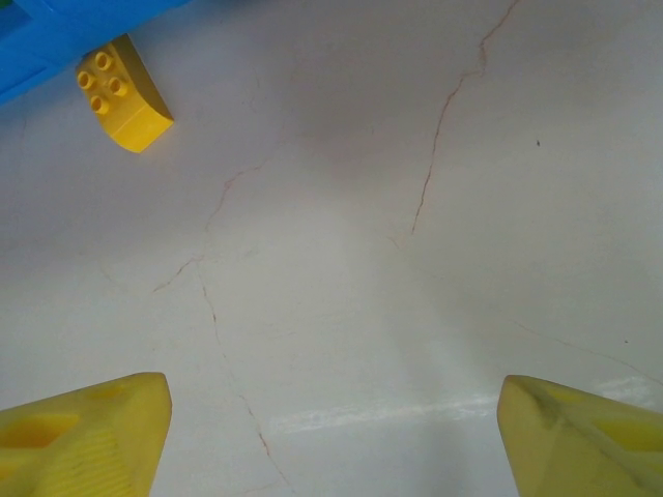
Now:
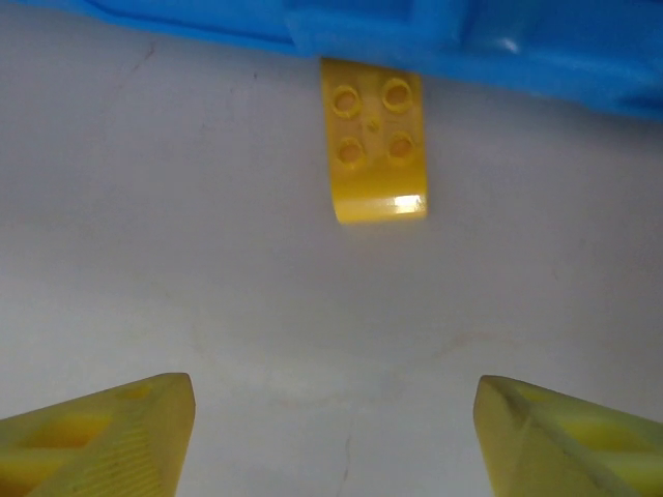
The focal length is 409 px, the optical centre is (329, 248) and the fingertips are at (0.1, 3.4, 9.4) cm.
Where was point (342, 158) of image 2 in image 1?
[97, 109]
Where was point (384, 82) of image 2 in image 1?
[95, 58]
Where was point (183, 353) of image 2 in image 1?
[103, 285]
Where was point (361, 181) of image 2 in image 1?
[113, 116]
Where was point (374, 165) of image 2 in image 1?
[114, 103]
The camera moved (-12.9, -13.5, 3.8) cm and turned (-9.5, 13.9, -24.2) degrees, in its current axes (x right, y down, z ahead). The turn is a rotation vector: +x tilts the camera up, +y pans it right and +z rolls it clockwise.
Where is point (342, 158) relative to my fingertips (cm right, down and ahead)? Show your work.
In image 1: (97, 109)
Lens distortion: small
Corrected for the turn = (97, 109) rotated by (9.5, -13.9, 24.2) degrees = (34, -141)
Disparity in x = 34 - 342 = -308 px
Pixels from centre = 34 - 329 = -295 px
Depth = (focal length × move right - pixels from centre × move ahead) / disparity = (409 × (-12.9) - (-295) × 3.8) / (-308) = (-5276.1 - (-1121)) / (-308) = -4155.1 / (-308) = 13.5 cm
Right of the camera = (x - centre x) × depth / focal length = (342 - 329) × 13.5 / 409 = 0.4 cm
Down from the camera = (y - centre y) × depth / focal length = (158 - 248) × 13.5 / 409 = -3.0 cm
From the fingertips = (right, down, depth) - fingertips = (0.4, -3.0, 13.5) - (0.1, 3.4, 9.4) = (0.3, -6.4, 4.1) cm
If I closed now, would that point be between the fingertips? no
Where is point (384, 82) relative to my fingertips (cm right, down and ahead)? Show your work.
In image 1: (95, 58)
Lens distortion: small
Corrected for the turn = (95, 58) rotated by (9.5, -13.9, 24.2) degrees = (55, -210)
Disparity in x = 55 - 384 = -329 px
Pixels from centre = 55 - 329 = -274 px
Depth = (focal length × move right - pixels from centre × move ahead) / disparity = (409 × (-12.9) - (-274) × 3.8) / (-329) = (-5276.1 - (-1041.2)) / (-329) = -4234.9 / (-329) = 12.9 cm
Right of the camera = (x - centre x) × depth / focal length = (384 - 329) × 12.9 / 409 = 1.7 cm
Down from the camera = (y - centre y) × depth / focal length = (82 - 248) × 12.9 / 409 = -5.2 cm
From the fingertips = (right, down, depth) - fingertips = (1.7, -5.2, 12.9) - (0.1, 3.4, 9.4) = (1.6, -8.6, 3.5) cm
If I closed now, would that point be between the fingertips? no
